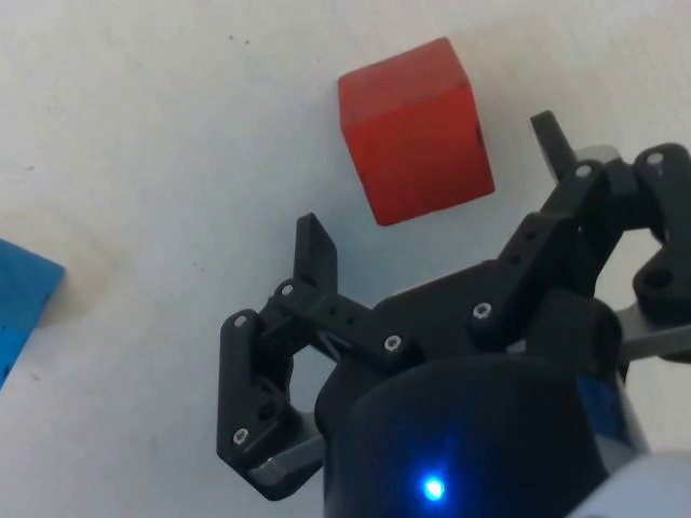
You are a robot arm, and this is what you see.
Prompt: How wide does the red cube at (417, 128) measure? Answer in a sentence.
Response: I'd estimate 1.9 inches.

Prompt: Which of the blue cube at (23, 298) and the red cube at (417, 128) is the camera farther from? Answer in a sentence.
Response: That would be the blue cube.

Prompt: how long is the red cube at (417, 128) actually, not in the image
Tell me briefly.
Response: Somewhere around 2.6 inches.

